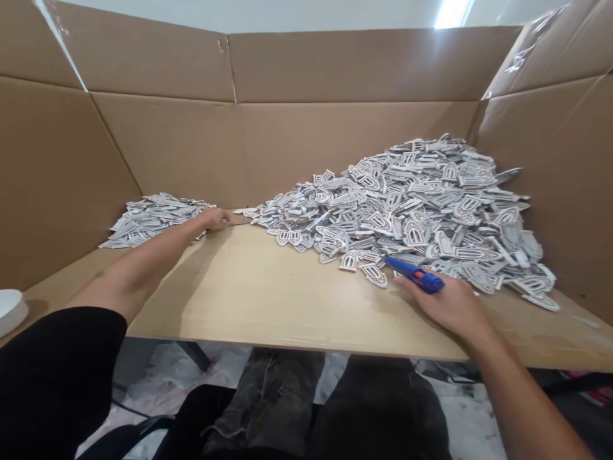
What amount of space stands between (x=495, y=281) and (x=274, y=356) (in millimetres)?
468

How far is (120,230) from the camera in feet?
1.687

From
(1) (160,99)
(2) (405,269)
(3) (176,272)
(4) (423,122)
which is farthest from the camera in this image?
(4) (423,122)

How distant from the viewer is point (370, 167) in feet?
2.074

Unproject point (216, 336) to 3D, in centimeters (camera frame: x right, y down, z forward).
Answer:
(-13.8, 21.4, 29.5)

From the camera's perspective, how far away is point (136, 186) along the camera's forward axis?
61.3cm

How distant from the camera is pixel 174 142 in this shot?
0.598 metres

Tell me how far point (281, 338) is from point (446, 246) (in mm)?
410

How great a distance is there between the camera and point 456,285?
0.311 meters

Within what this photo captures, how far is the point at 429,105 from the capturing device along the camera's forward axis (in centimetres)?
63.6

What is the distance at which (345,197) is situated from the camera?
0.562 m

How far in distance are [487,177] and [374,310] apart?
0.507m

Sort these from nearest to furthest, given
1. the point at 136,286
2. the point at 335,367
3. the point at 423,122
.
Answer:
the point at 136,286, the point at 423,122, the point at 335,367

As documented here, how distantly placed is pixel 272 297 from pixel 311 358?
18.4 centimetres

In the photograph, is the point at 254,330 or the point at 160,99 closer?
the point at 254,330

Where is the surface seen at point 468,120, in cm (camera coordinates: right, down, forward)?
(48.3, -43.8, 65.6)

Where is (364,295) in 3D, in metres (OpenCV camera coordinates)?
(0.107, 0.163, 0.394)

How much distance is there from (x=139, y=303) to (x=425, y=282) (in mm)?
389

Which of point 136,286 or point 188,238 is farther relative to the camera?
point 188,238

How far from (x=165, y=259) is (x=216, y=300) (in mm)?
139

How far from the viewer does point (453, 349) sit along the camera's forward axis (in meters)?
0.306

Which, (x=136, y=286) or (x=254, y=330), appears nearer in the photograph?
(x=136, y=286)

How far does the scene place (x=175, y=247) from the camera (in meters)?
0.319
